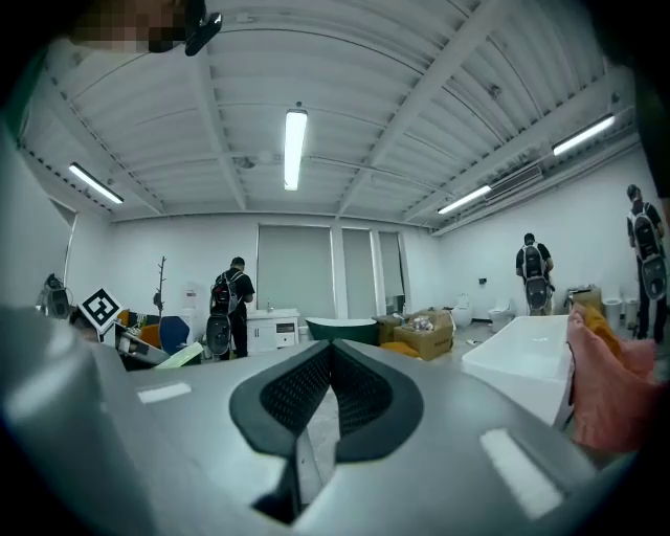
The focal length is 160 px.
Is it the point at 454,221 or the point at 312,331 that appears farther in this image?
the point at 454,221

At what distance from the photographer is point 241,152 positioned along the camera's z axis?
148.3 cm

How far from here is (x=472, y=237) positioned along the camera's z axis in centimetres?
311.8

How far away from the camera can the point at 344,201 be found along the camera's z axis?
110.96 inches

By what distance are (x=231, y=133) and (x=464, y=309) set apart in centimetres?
521.7

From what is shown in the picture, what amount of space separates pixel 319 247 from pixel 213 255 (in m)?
2.137

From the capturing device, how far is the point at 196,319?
2188mm

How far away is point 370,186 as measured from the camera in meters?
2.634

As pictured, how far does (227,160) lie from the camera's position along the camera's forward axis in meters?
1.590

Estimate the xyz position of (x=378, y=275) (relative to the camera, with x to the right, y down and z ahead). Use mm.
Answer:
(1079, 317, 3418)

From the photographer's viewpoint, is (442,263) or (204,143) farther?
(442,263)

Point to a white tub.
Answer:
[522,355]

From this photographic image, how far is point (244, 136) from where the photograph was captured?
142.4 centimetres

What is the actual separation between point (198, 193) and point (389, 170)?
10.688 ft

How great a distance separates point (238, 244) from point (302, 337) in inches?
84.31

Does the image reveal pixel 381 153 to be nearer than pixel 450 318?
Yes

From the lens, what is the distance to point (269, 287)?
9.628ft

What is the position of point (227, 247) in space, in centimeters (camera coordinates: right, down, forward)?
(-194.8, -26.6, 273.4)
